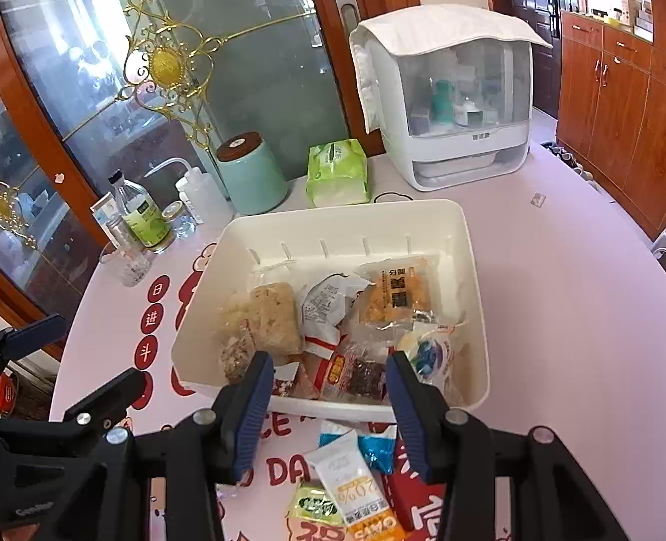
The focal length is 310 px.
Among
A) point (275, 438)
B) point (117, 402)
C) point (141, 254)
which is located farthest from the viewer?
point (141, 254)

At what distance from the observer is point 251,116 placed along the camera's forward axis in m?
0.545

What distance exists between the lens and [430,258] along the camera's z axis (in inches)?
15.85

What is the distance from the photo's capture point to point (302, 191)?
583 mm

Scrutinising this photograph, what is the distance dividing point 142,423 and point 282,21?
69.9 centimetres

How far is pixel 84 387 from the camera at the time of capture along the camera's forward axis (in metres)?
0.396

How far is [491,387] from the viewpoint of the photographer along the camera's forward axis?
0.914ft

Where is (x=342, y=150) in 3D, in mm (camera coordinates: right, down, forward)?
(17, -211, 508)

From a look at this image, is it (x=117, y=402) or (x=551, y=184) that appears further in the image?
(x=551, y=184)

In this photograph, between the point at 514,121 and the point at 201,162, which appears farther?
the point at 201,162

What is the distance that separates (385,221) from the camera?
38.4 cm

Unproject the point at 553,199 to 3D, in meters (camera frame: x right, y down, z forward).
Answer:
(0.387, -0.128, 0.424)

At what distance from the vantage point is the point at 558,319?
0.983ft

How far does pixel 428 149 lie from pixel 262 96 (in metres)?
0.340

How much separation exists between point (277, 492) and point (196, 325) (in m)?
0.214

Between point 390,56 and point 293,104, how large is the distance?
0.915ft

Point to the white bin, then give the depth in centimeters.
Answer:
(470, 255), 28.4 centimeters

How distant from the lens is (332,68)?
19.69 inches
